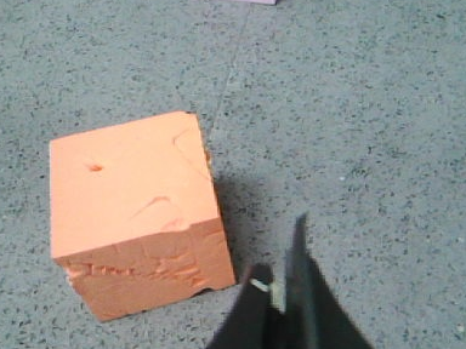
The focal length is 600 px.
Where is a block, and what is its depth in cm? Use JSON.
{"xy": [137, 234], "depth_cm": 22.5}
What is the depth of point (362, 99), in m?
0.34
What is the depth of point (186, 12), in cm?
40.1
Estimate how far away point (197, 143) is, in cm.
25.1
